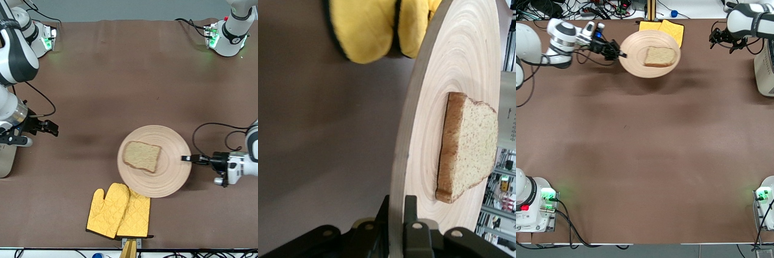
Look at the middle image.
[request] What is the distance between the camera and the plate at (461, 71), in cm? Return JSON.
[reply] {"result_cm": 25.0}
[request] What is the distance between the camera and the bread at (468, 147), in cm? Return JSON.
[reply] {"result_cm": 25.9}
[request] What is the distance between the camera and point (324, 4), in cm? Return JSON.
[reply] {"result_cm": 20.1}
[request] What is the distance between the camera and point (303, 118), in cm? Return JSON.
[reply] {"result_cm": 20.5}
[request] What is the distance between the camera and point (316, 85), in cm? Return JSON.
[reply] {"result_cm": 21.0}
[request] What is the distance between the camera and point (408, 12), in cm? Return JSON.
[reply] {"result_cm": 26.5}
